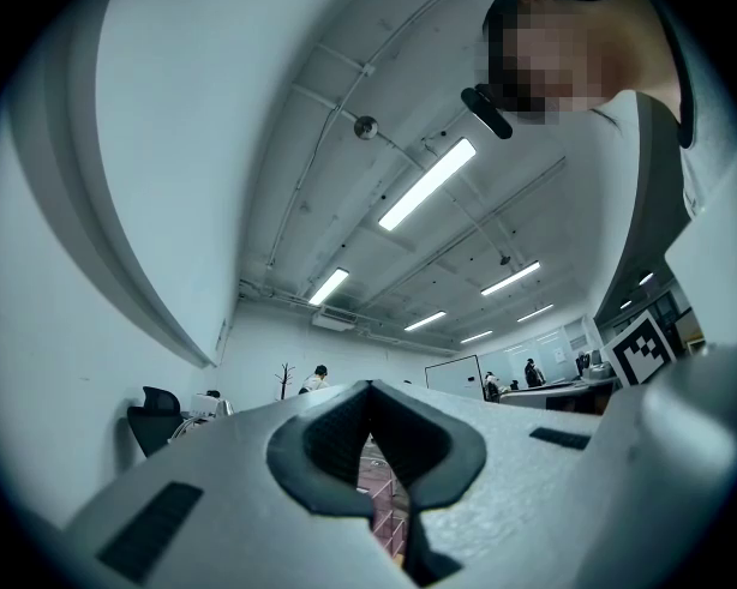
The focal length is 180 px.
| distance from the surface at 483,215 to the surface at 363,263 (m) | 2.30 |
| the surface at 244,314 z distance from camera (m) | 3.75 |
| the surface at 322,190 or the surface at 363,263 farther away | surface at 363,263 |
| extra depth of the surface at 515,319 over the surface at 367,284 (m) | 1.76 |
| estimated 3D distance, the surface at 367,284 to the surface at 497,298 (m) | 4.43 |
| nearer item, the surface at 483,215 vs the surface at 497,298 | surface at 483,215 |
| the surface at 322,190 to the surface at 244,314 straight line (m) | 3.39 |
